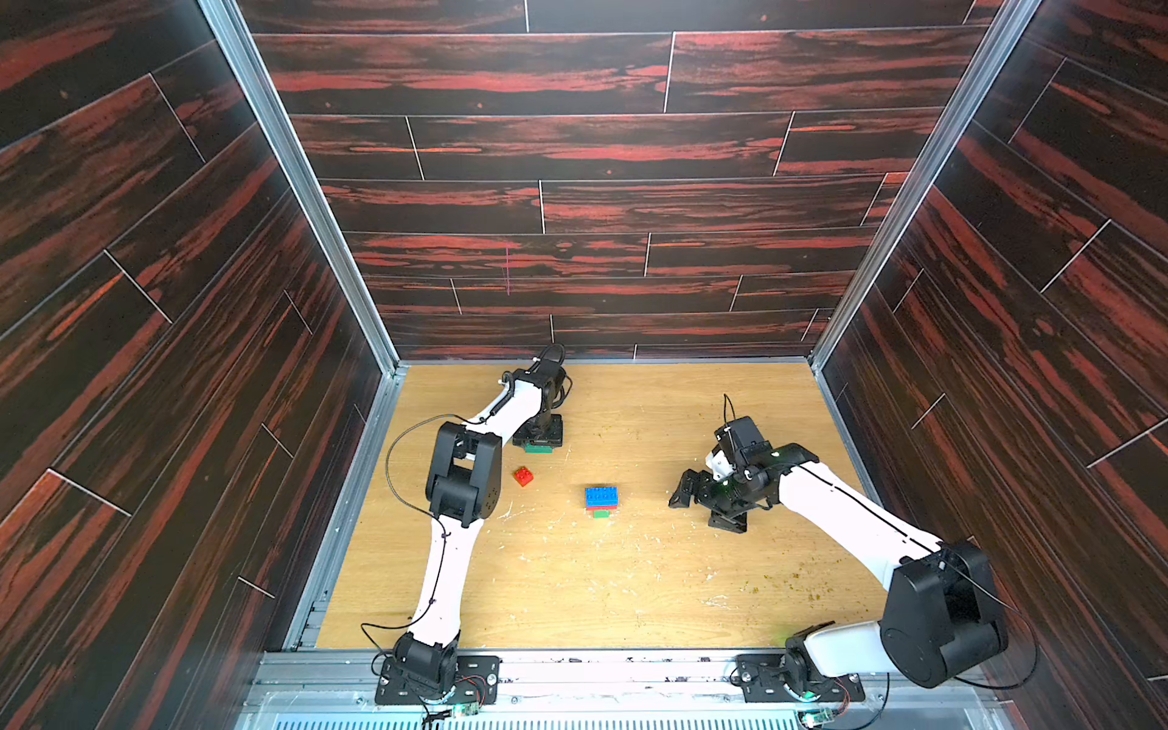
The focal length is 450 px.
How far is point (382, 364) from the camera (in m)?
1.230
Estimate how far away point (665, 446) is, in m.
1.063
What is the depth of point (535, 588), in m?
0.855
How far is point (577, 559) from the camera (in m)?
0.885
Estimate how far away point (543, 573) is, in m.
0.868
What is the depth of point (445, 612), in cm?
65.0
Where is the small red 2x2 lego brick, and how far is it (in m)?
(521, 474), 0.985 m
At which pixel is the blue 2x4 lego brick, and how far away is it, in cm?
(596, 496), 89.0 cm
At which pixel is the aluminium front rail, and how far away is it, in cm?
(286, 691), 74.2 cm
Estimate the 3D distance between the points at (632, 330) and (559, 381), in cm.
33.2
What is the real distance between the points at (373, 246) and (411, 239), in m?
0.089
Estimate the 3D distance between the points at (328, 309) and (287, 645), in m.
0.673
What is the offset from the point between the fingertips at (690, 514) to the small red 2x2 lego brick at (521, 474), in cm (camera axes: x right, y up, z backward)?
-34.0, 5.4, -13.5
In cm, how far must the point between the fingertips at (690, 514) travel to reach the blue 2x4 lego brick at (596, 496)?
18.3
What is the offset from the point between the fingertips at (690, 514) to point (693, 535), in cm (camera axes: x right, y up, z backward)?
2.4, -5.9, -6.8
